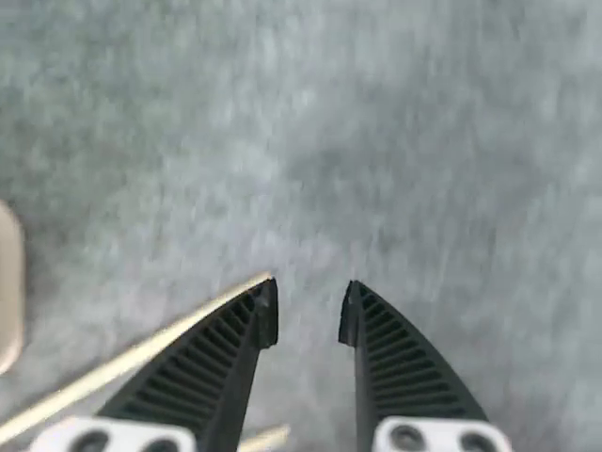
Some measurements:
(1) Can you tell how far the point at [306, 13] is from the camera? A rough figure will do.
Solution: Roughly 0.15 metres.
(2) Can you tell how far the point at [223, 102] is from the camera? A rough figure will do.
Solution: Roughly 0.15 metres.
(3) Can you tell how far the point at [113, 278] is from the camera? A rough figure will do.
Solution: Roughly 0.16 metres.
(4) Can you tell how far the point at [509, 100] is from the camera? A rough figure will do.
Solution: Roughly 0.15 metres.
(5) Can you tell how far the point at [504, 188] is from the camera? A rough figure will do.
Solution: Roughly 0.16 metres.
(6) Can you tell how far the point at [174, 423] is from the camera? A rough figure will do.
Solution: Roughly 0.08 metres.
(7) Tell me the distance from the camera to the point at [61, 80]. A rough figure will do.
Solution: Roughly 0.15 metres.
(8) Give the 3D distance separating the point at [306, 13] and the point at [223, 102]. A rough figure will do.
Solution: Roughly 0.04 metres.
